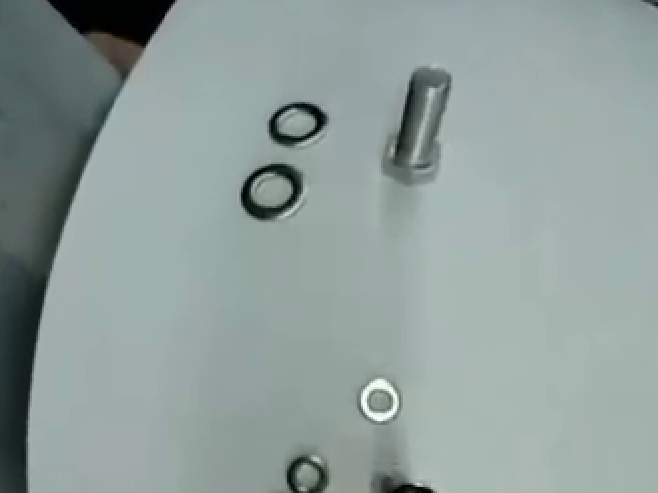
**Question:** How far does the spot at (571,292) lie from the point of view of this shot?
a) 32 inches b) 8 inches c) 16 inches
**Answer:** b)

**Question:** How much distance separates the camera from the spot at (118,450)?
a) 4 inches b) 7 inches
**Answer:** b)

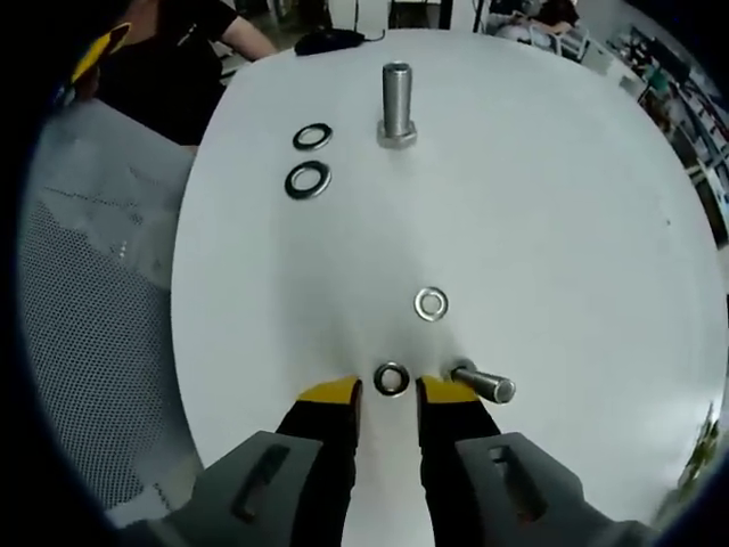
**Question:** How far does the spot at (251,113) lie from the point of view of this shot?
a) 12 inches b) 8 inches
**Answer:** b)

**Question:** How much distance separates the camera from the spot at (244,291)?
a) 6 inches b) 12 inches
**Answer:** a)

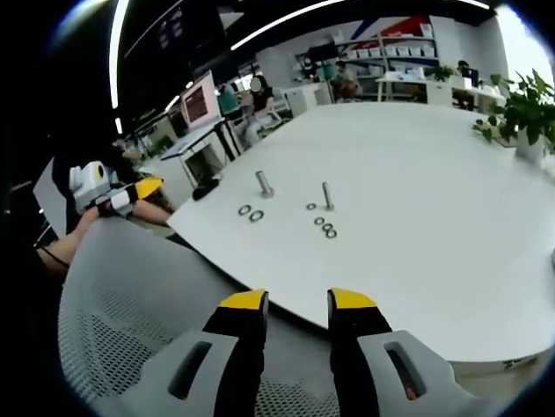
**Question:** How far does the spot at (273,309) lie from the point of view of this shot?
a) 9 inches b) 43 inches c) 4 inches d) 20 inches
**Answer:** a)

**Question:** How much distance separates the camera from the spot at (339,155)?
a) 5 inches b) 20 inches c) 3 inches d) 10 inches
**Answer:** b)

